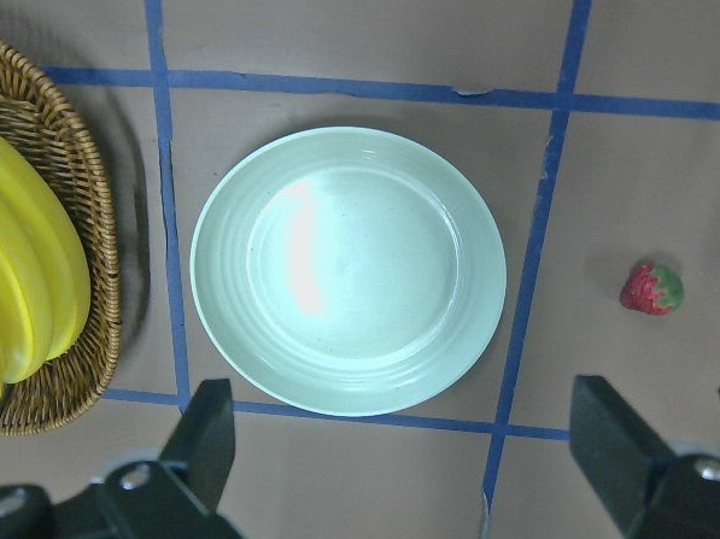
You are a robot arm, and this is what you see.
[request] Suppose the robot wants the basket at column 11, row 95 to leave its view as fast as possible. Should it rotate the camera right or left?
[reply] right
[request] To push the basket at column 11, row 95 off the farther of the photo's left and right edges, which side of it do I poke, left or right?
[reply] left
